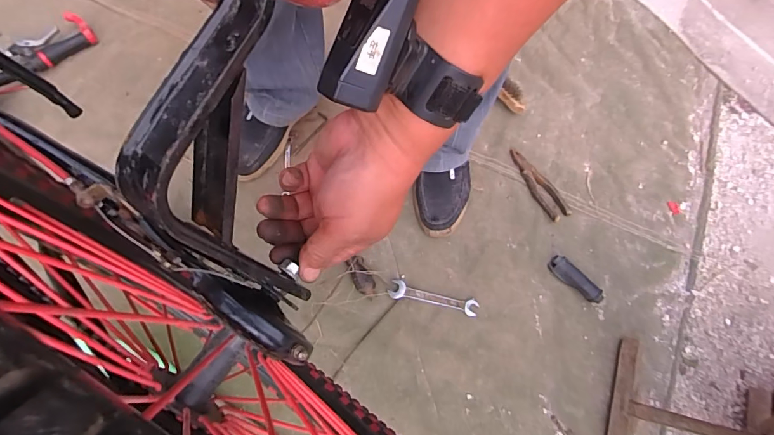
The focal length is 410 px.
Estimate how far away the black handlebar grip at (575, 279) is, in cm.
72.2
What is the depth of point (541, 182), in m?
0.789
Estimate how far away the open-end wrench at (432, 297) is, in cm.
71.5
